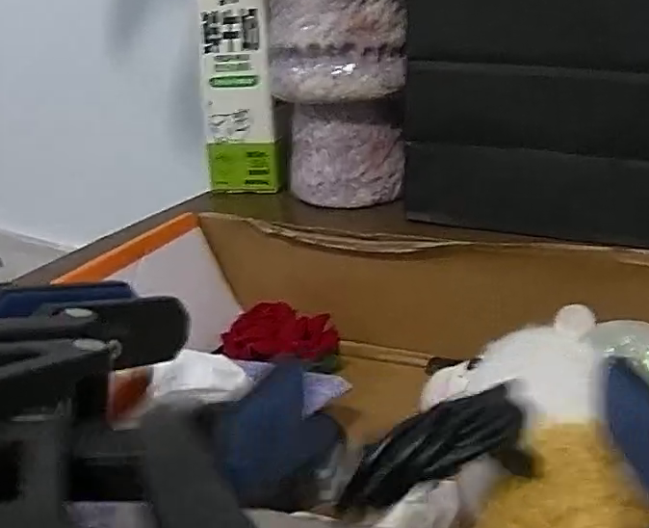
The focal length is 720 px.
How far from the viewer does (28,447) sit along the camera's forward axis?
0.272ft

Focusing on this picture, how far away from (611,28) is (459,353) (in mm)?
263

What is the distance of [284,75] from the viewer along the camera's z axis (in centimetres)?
58.6

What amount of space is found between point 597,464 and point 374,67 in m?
0.454

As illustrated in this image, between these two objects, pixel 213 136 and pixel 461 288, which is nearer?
pixel 461 288

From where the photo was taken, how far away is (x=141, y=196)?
36.72 inches

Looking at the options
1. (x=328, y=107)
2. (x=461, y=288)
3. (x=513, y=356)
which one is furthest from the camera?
(x=328, y=107)

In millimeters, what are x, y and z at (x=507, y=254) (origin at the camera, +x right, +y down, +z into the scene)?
(83, -4, 319)

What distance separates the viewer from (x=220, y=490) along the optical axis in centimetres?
7.6

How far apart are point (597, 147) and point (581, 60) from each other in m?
0.065

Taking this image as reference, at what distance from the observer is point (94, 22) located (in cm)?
88.1

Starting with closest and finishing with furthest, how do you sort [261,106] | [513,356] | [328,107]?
[513,356], [328,107], [261,106]

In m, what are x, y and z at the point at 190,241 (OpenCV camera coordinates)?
(-0.073, -0.011, 0.383)

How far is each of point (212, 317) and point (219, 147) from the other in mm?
334

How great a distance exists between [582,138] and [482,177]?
85 millimetres

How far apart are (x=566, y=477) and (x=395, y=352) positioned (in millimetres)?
202

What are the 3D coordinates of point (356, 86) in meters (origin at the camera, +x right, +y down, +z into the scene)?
(0.024, -0.143, 0.570)

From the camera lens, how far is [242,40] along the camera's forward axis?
25.21 inches

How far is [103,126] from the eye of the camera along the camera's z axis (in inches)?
36.66

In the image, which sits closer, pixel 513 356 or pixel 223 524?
pixel 223 524

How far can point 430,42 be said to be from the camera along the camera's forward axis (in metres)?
0.528

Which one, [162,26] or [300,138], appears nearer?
[300,138]

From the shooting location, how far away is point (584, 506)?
0.513ft
